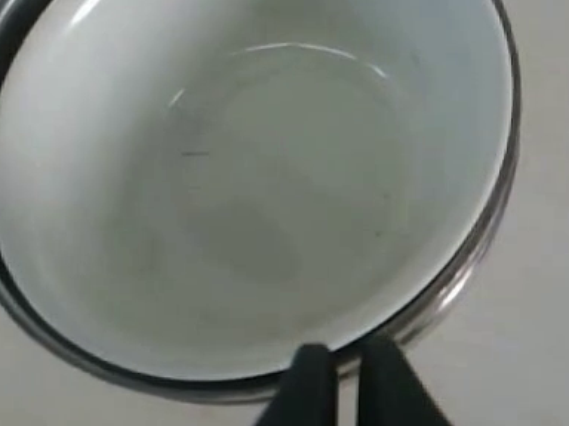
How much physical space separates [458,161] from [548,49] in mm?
111

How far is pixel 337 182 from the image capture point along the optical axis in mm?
234

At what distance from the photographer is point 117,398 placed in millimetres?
247

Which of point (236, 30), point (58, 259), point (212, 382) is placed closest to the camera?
point (212, 382)

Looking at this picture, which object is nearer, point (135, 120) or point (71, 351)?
point (71, 351)

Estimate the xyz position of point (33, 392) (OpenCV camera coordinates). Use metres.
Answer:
(-0.083, 0.060, 0.254)

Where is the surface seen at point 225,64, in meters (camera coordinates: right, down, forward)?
(-0.019, -0.049, 0.241)

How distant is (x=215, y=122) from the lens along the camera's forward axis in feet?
0.803

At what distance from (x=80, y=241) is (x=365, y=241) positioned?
0.085 m

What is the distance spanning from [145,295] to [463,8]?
0.111 metres

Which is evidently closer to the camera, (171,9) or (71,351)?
(71,351)

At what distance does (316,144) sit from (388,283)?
91 millimetres

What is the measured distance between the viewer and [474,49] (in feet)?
0.545

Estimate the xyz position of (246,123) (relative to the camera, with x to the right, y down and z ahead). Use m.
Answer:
(-0.012, -0.030, 0.243)

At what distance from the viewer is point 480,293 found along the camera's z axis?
0.230 meters

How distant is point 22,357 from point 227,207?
0.288ft

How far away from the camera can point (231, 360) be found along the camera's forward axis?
0.523 ft

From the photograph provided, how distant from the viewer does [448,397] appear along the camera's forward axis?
0.224m

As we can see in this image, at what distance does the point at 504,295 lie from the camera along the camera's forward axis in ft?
0.750

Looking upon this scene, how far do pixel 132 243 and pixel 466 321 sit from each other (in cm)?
10.5

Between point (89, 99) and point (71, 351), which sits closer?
point (71, 351)

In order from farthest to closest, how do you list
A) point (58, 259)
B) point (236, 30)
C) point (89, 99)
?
1. point (236, 30)
2. point (89, 99)
3. point (58, 259)

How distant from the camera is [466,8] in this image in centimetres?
16.9
